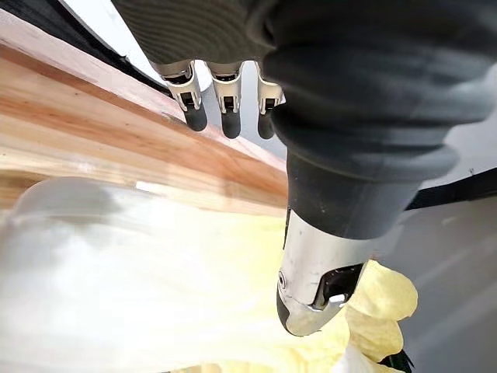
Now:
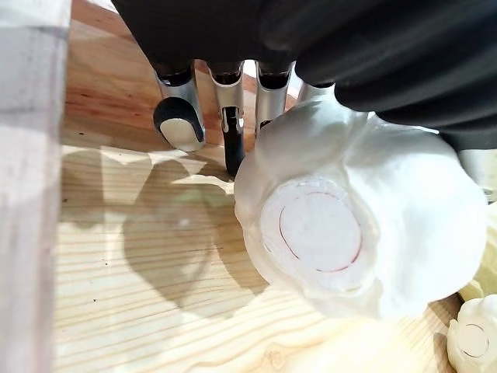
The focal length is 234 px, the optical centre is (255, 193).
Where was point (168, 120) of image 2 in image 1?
moved
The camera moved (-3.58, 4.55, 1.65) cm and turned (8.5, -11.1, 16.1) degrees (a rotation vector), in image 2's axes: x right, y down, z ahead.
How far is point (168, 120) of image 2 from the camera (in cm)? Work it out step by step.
In image 1: it moved, so can't triangulate
Depth by eye ≈ 10.3 cm
